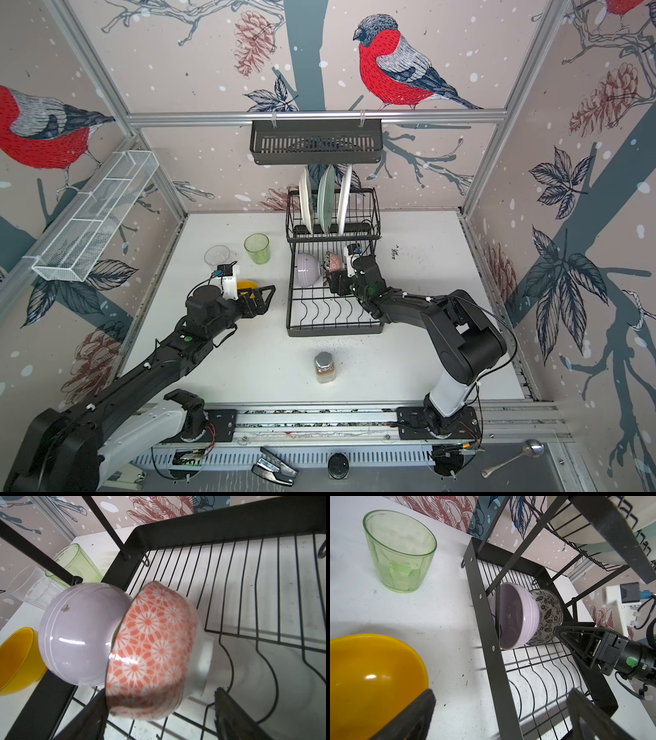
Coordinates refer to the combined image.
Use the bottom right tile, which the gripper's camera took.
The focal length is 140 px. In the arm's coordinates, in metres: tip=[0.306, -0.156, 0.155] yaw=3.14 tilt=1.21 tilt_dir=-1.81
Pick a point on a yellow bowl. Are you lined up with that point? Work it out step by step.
Yellow bowl: at (358, 680)
Spot straight below the gripper: (443, 715)
Offset right in the picture ≈ -0.105 m
Offset up in the picture ≈ 0.027 m
Picture right, in the arm's axes = (cos(yaw), sin(yaw)) = (cos(3.14), sin(3.14)) = (-1.000, 0.002)
Picture up, in the arm's axes = (-sin(yaw), cos(yaw)) = (-0.002, -1.000)
Move = offset right × picture right + offset up × picture up = -0.105 × (-1.000, 0.002) + 0.027 × (-0.002, -1.000) = (0.105, -0.027) m
New position = tip + move = (0.306, -0.156) + (0.105, -0.027) = (0.411, -0.183) m
Distance to move = √(0.105² + (-0.027)²) = 0.108 m
Lined up (within 0.02 m)? 0.108 ≥ 0.02, so no
